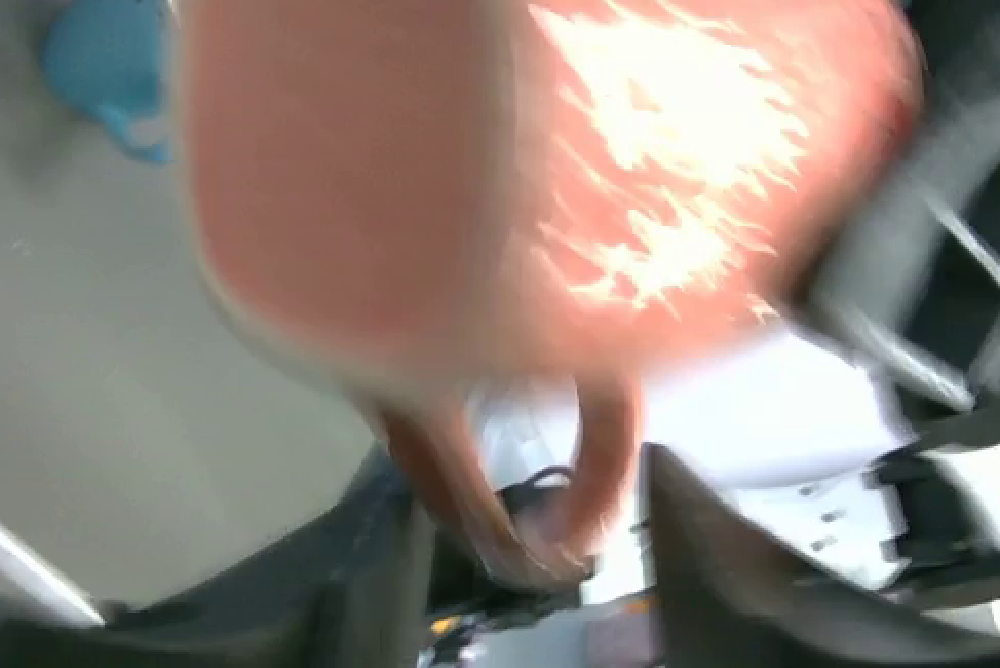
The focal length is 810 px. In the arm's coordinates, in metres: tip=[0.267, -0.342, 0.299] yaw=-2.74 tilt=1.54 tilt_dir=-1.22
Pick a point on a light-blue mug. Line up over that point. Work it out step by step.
Light-blue mug: at (118, 40)
Where the gripper would land: left of the image
Offset right in the image ≈ -0.028 m (as if seen from straight overhead; perspective puts the point's pixel right of the landing spot)
Offset up in the image ≈ 0.271 m
Image right, in the arm's axes = (cos(yaw), sin(yaw)) = (cos(-2.74), sin(-2.74)) = (-0.920, -0.391)
Image up, in the arm's axes = (-sin(yaw), cos(yaw)) = (0.391, -0.920)
Move = offset right × image right + offset up × image up = -0.028 × (-0.920, -0.391) + 0.271 × (0.391, -0.920) = (0.132, -0.238) m
Goal = tip + move = (0.267, -0.342) + (0.132, -0.238) = (0.399, -0.580) m
Length of the move = √(0.132² + (-0.238)²) = 0.272 m
Lined up already (within 0.02 m)? 0.272 ≥ 0.02, so no
